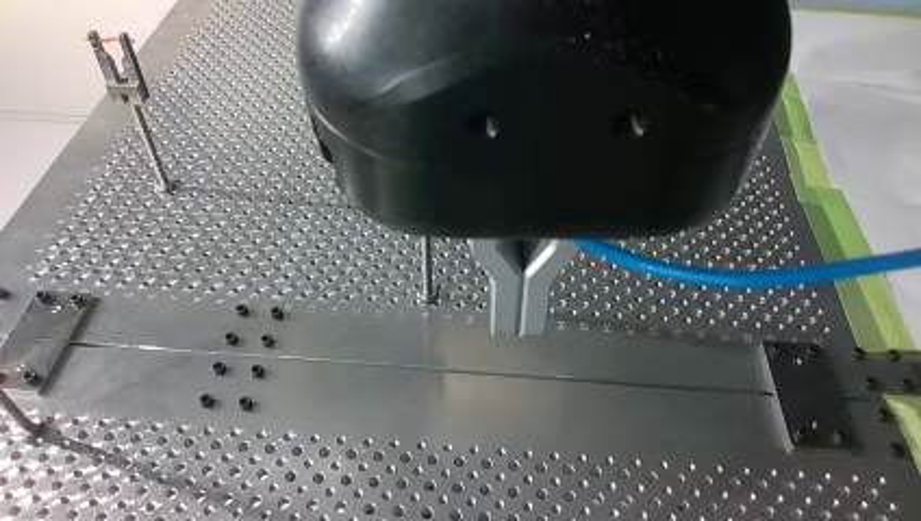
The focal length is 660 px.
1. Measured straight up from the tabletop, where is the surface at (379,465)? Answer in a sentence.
It's 0.0 cm up.
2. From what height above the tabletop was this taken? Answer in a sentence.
It's 45.1 cm up.
